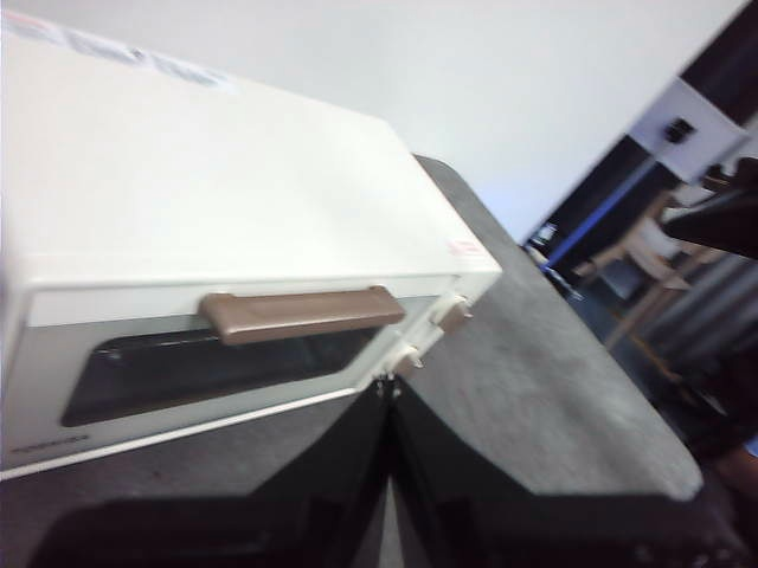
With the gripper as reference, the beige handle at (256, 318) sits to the left.
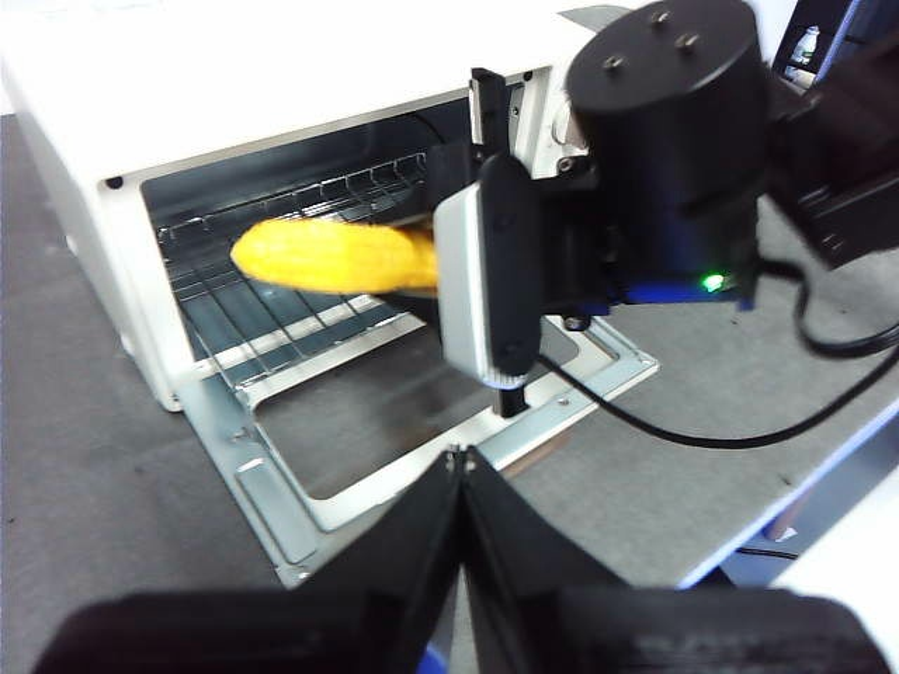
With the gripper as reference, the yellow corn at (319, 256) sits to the left.
